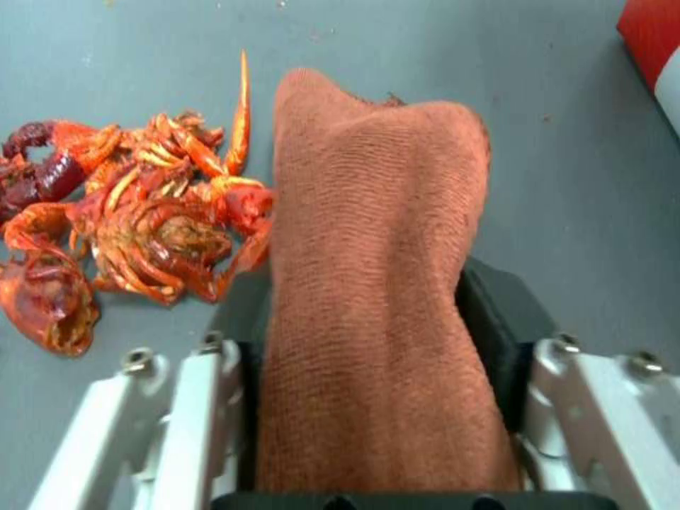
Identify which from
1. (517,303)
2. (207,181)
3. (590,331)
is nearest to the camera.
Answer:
(517,303)

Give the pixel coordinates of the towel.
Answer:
[375,269]

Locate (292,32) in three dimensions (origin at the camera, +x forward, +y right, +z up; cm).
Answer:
(28.9, -4.2, 14.0)

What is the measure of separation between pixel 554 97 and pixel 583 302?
4.71 inches

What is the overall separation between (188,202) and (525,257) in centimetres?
15.5

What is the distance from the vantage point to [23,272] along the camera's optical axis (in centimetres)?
14.1

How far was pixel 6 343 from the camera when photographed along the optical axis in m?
0.148

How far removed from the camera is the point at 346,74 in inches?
9.73

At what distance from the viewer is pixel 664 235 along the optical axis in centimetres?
15.4

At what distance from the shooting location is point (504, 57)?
0.243m

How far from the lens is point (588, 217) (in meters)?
0.163

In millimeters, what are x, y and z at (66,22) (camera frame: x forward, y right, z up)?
(336, -268, 171)

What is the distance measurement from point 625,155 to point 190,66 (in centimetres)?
29.3

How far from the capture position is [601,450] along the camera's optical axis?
6.3 cm

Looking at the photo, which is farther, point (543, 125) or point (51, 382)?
point (543, 125)

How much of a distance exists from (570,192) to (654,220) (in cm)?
3.5

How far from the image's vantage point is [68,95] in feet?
0.855
